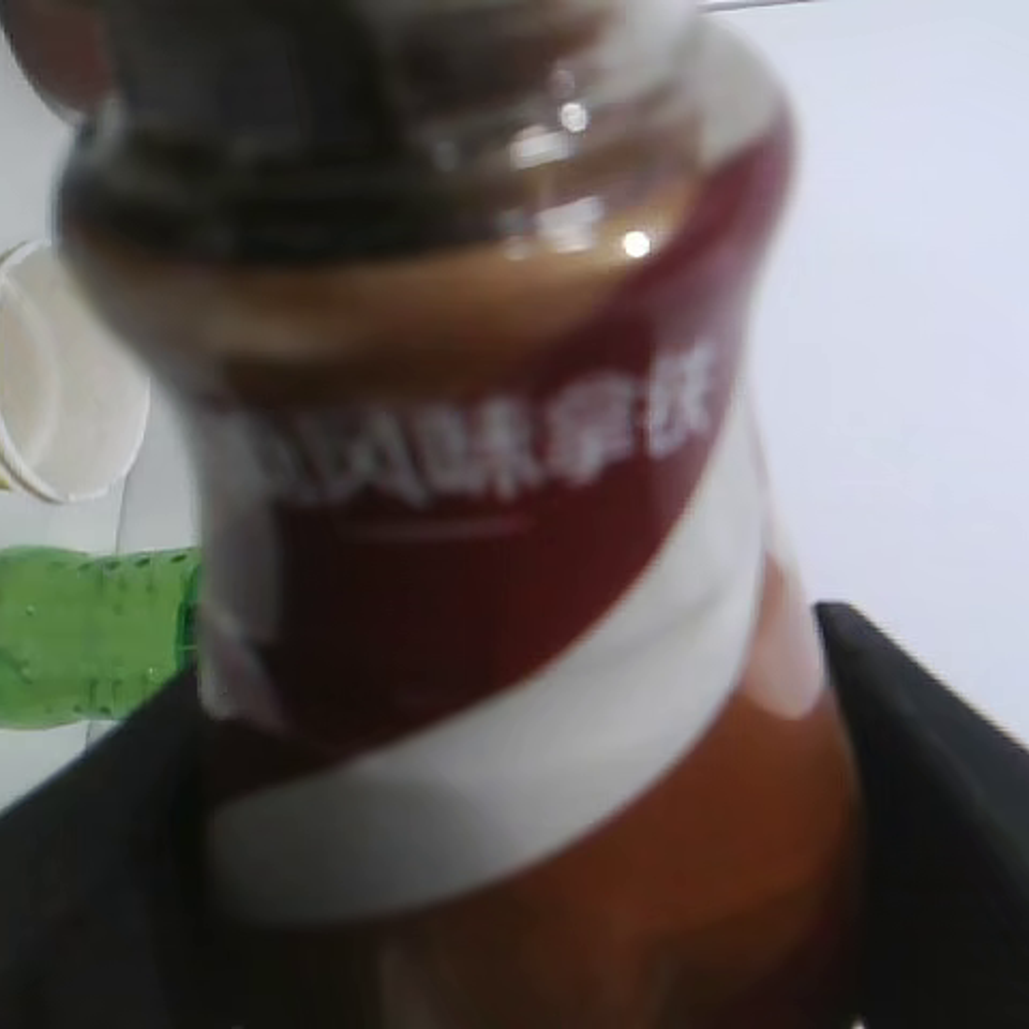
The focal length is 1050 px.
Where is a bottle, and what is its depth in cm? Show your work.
Position in the image: (39, 637)
Endpoints: (56, 549), (56, 725)
Size in the image = 725 - 549 = 176 px
True size: about 5.9 cm
Depth = focal length * true size / size in the image = 1050 * 5.9 / 176 = 35.2 cm
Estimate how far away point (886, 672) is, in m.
0.099
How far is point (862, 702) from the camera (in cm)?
9.7
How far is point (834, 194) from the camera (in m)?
0.512
